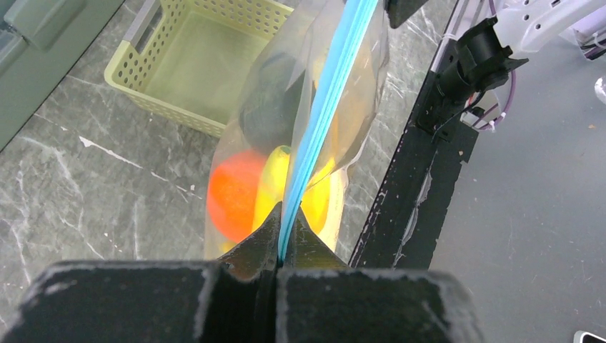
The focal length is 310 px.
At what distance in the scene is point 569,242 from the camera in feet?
1.733

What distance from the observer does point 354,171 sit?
1.620 ft

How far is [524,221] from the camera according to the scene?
0.522m

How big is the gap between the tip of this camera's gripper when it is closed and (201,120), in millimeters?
282

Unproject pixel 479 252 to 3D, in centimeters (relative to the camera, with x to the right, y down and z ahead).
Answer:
(28.8, 12.8, 49.5)

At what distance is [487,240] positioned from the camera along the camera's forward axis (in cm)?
50.2

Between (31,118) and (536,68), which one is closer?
(31,118)

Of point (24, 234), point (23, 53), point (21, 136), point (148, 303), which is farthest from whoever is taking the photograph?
point (21, 136)

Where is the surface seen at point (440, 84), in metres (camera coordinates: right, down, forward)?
(0.240, -0.154, 0.533)

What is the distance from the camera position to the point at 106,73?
38.2 centimetres

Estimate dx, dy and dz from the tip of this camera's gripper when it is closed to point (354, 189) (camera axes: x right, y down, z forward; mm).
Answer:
(89, 8, 338)

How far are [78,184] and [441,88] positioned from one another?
58.4 cm

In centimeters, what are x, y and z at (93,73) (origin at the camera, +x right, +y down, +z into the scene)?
(-31.7, -15.2, 46.2)

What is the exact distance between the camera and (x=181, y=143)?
46.0 centimetres

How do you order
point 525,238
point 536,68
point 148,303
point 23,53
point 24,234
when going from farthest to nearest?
point 536,68 → point 525,238 → point 24,234 → point 23,53 → point 148,303

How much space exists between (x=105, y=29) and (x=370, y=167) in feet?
1.555

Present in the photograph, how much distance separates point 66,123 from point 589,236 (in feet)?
2.857

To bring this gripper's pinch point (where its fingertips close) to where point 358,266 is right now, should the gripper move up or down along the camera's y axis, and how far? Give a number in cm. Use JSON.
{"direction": "down", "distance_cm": 12.1}

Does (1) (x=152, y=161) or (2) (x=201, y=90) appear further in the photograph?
(2) (x=201, y=90)

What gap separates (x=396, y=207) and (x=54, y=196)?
0.494 metres

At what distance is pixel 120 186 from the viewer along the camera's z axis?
1.417 ft

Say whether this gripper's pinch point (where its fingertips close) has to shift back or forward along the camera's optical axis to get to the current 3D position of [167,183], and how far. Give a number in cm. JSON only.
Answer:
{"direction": "forward", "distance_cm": 29.4}

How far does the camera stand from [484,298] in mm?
479

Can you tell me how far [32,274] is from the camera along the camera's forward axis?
391mm

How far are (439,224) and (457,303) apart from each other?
50.9 centimetres

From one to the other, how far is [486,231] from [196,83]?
1.725 ft

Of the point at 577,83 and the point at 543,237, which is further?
the point at 577,83
